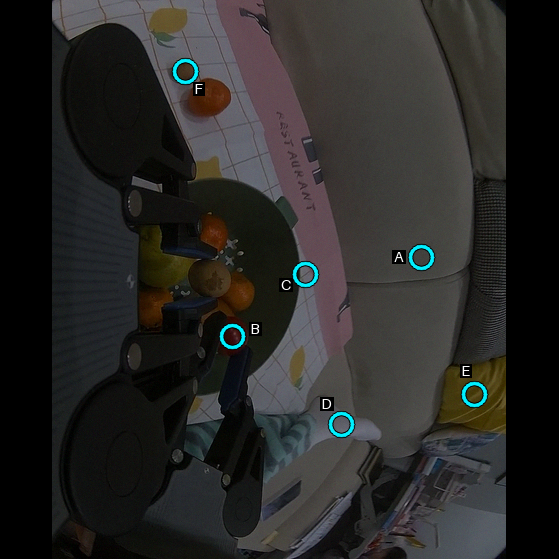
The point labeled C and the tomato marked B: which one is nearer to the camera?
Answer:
The tomato marked B.
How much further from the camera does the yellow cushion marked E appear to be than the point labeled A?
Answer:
81 millimetres.
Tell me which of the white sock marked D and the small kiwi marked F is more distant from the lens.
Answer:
The white sock.
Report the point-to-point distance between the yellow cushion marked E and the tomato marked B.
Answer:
764 millimetres.
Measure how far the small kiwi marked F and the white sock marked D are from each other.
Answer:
676 millimetres.
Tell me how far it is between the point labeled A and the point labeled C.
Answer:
246 millimetres.
